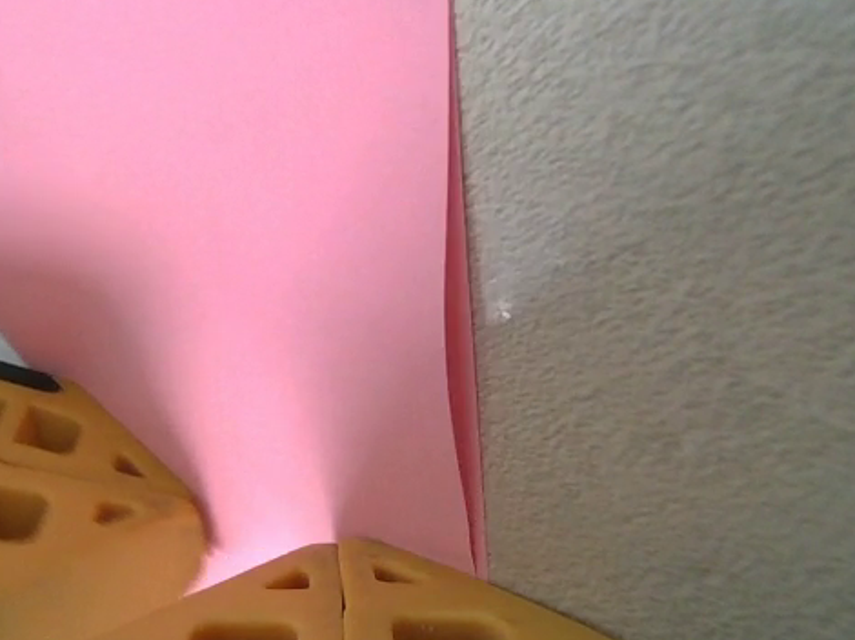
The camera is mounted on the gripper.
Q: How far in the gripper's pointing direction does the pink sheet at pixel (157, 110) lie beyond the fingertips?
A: 1.1 cm
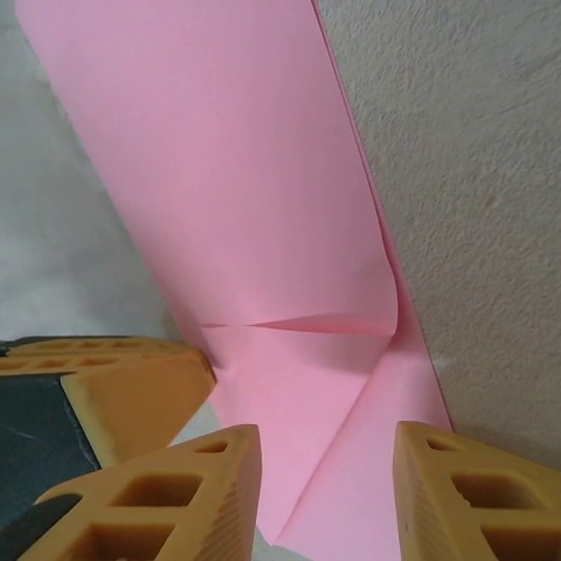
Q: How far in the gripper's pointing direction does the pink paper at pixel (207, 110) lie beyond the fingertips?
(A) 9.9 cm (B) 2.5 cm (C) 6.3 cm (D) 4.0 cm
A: (D)
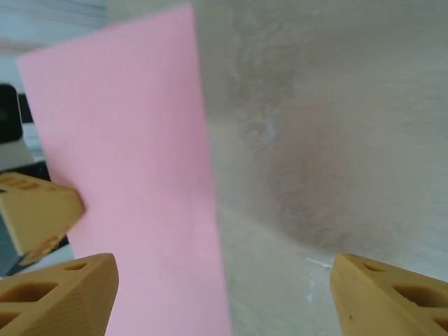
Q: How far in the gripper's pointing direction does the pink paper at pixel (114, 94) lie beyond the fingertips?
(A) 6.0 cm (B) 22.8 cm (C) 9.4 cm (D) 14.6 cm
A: (A)
